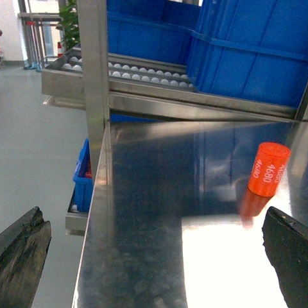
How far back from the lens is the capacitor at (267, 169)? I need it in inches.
16.5in
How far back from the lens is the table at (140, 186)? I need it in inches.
18.6in
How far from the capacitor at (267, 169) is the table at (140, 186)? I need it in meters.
0.217m
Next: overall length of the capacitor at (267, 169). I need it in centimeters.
9.5cm
